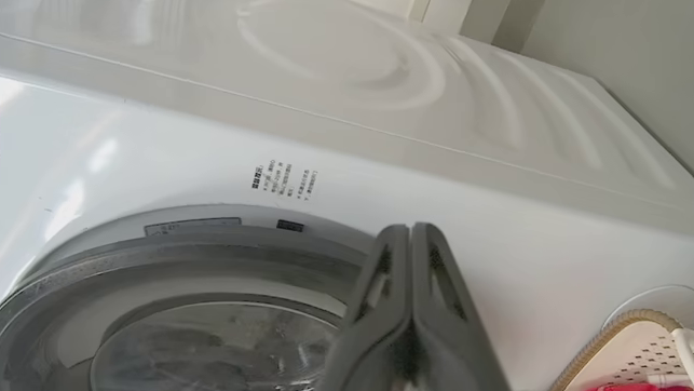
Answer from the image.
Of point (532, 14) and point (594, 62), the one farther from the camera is point (532, 14).
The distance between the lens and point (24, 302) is 17 inches.
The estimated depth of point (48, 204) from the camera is 18 inches.
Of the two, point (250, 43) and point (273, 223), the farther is point (250, 43).
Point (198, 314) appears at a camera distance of 21 inches.
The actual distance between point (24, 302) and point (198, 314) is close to 6 inches.
